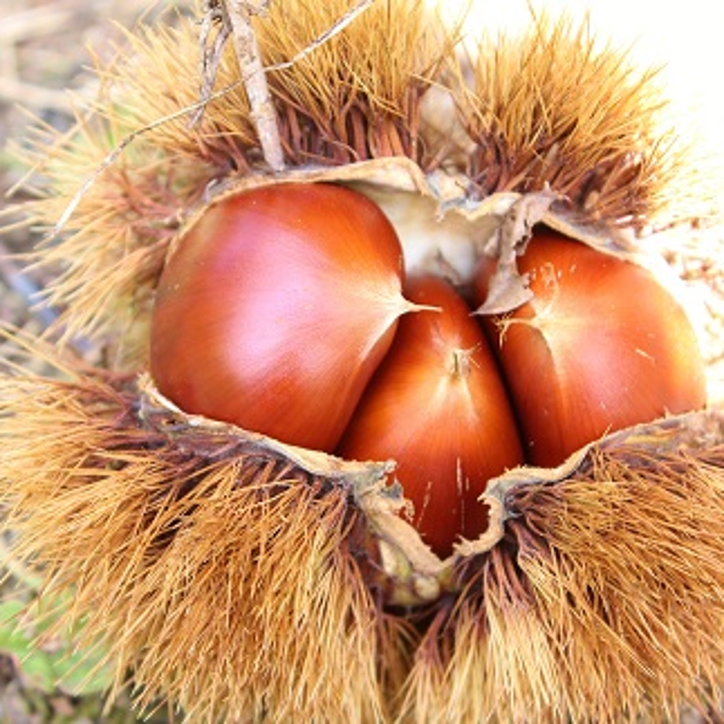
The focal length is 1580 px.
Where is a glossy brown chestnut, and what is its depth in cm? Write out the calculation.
Pixel: (438, 415)
Edges: (429, 276), (447, 554)
Size in pixels = √((447 - 429)² + (554 - 276)²) = 279 px
Physical size ≈ 3.1 cm
Depth = focal length · physical size / size in pixels = 1580 · 3.1 / 279 = 17.6 cm
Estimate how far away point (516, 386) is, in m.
0.18
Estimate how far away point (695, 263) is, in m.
0.19
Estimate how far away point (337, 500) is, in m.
0.18
